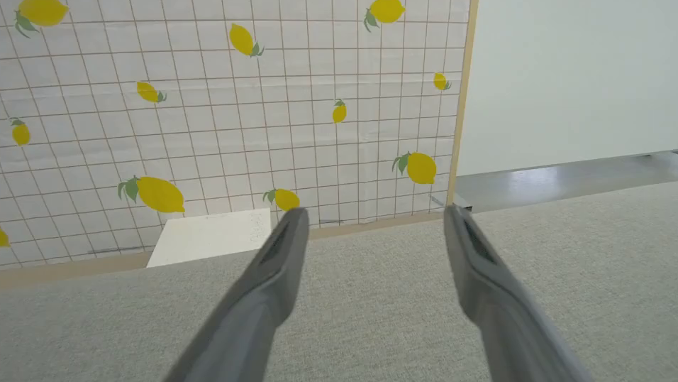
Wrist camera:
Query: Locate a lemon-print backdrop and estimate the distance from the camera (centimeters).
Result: (193, 94), 68.0 cm
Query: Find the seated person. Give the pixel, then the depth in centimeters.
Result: no seated person in view
